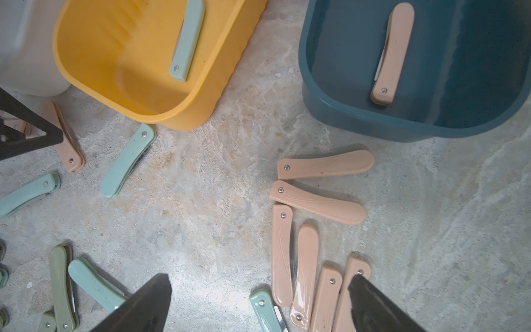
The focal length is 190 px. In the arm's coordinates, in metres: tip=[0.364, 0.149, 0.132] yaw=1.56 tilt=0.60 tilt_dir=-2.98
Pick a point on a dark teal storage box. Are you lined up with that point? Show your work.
Dark teal storage box: at (465, 82)
Spot straight below the gripper: (271, 238)
Error right in the picture ~ 0.183 m
Error up in the picture ~ 0.142 m
Picture right, in the arm's axes = (cos(yaw), sin(yaw)) = (cos(1.56), sin(1.56)) = (0.011, 1.000)
Picture up, in the arm's axes = (-sin(yaw), cos(yaw)) = (-1.000, 0.011)
Move = error right * picture right + error up * picture up = 0.183 * (0.011, 1.000) + 0.142 * (-1.000, 0.011) = (-0.140, 0.185) m
Target = tip + move = (0.364, 0.149) + (-0.140, 0.185) = (0.224, 0.334) m
Distance to move = sqrt((-0.140)**2 + 0.185**2) = 0.232 m
Lined up (within 0.02 m)? 0.232 >= 0.02, so no
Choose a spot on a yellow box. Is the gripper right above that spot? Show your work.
Yellow box: at (115, 38)
Spot straight below the gripper: (271, 238)
Error right in the picture ~ -0.186 m
Error up in the picture ~ 0.219 m
Picture right, in the arm's axes = (cos(yaw), sin(yaw)) = (cos(1.56), sin(1.56)) = (0.011, 1.000)
Picture up, in the arm's axes = (-sin(yaw), cos(yaw)) = (-1.000, 0.011)
Move = error right * picture right + error up * picture up = -0.186 * (0.011, 1.000) + 0.219 * (-1.000, 0.011) = (-0.221, -0.184) m
Target = tip + move = (0.364, 0.149) + (-0.221, -0.184) = (0.143, -0.035) m
Distance to move = sqrt((-0.221)**2 + (-0.184)**2) = 0.288 m
Lined up (within 0.02 m)? 0.288 >= 0.02, so no
